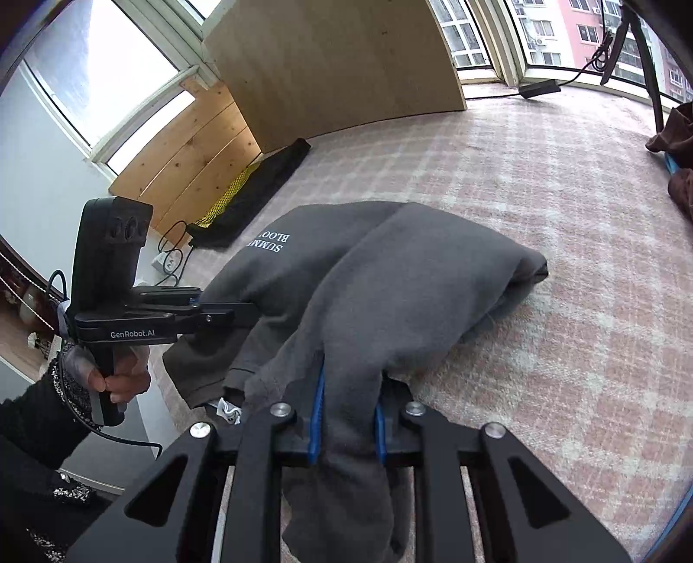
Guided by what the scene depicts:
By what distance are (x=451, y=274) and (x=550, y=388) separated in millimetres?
92

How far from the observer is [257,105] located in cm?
52.5

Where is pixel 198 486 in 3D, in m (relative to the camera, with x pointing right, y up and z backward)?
(-0.037, -0.049, -0.045)

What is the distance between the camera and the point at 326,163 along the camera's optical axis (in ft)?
1.29

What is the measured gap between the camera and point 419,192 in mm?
248

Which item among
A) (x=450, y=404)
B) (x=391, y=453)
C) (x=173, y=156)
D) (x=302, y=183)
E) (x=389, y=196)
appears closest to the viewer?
(x=391, y=453)

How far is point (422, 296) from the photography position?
0.358ft

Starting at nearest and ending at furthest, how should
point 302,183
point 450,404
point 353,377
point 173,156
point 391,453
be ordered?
point 391,453
point 353,377
point 450,404
point 302,183
point 173,156

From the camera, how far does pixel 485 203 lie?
199mm

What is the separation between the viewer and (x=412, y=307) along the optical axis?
107mm

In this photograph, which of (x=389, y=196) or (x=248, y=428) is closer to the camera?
(x=248, y=428)

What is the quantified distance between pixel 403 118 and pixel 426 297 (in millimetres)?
392

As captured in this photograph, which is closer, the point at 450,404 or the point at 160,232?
the point at 450,404

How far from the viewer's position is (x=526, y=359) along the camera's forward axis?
12.5 centimetres

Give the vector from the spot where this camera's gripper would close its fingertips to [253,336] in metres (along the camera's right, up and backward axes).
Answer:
(-0.067, 0.003, -0.049)

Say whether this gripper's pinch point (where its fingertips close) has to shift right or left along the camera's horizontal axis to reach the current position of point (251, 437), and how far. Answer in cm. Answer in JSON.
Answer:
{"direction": "left", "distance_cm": 2.8}

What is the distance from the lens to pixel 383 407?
0.276 ft

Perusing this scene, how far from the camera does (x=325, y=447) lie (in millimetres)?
87

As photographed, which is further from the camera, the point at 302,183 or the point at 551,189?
the point at 302,183

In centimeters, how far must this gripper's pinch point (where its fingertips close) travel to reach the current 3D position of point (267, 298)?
8.3

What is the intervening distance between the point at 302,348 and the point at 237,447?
0.06 meters

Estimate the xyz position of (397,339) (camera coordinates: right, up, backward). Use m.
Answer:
(0.019, -0.020, -0.100)

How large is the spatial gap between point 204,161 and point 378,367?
743 millimetres

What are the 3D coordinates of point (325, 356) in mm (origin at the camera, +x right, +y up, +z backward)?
(-9, -28, -107)

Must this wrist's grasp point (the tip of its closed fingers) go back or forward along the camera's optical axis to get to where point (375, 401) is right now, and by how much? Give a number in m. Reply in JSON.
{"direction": "back", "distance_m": 0.039}

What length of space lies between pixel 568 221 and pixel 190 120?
828 millimetres

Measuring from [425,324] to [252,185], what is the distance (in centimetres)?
47.2
